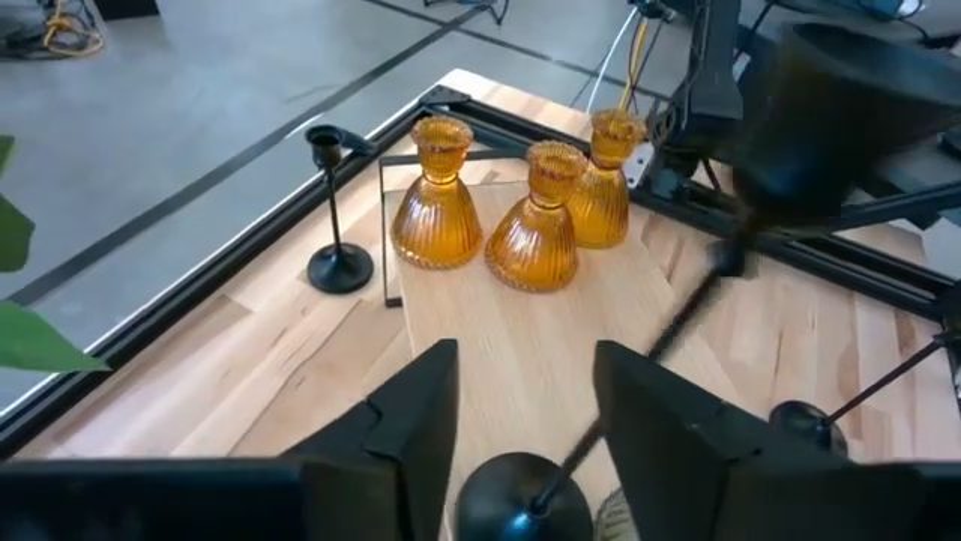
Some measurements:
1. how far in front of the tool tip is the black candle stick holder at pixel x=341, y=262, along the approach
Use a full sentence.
In the pointing direction, the distance still to close between the jaws and the black candle stick holder at pixel x=341, y=262 is 39.4 cm.
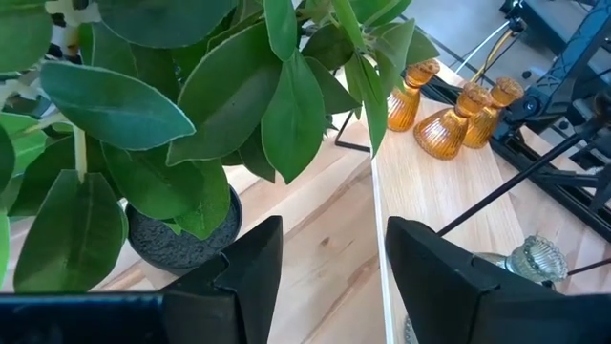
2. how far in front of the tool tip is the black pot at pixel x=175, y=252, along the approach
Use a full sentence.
In the pointing direction, the distance still to close between the jaws and the black pot at pixel x=175, y=252 is 18.2 cm.
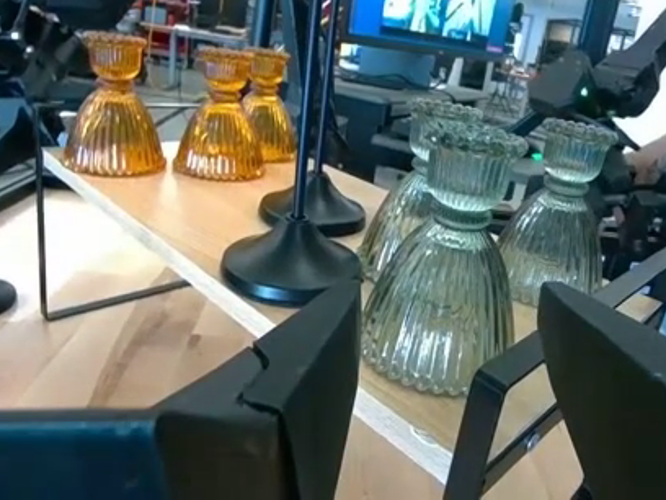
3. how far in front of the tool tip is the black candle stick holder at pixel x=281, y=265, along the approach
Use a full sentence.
In the pointing direction, the distance still to close between the jaws and the black candle stick holder at pixel x=281, y=265 is 16.0 cm.
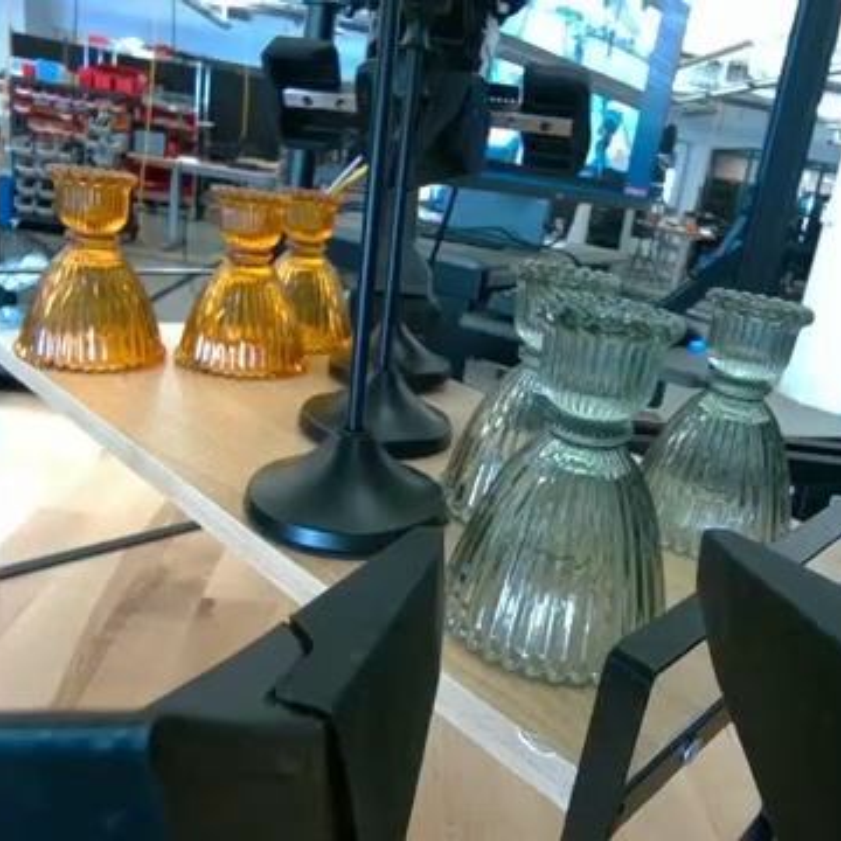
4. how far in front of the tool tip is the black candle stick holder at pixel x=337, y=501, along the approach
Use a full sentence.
In the pointing direction, the distance still to close between the jaws and the black candle stick holder at pixel x=337, y=501 is 15.9 cm.
